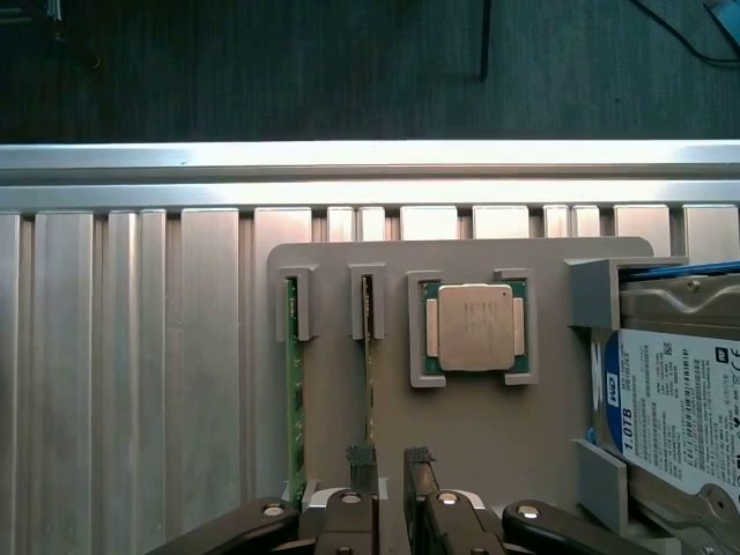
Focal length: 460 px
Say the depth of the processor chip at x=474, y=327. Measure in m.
The processor chip at x=474, y=327 sits about 0.227 m away.
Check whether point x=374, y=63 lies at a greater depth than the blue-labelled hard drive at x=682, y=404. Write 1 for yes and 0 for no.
1
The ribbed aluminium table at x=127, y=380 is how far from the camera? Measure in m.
I'd say 0.244 m.
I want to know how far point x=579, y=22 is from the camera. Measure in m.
I'd say 1.164 m.
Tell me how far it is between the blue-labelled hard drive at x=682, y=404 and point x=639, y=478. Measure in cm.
Around 4.8 cm, point to point.
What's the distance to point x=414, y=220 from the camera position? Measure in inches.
Estimated at 9.9 in.
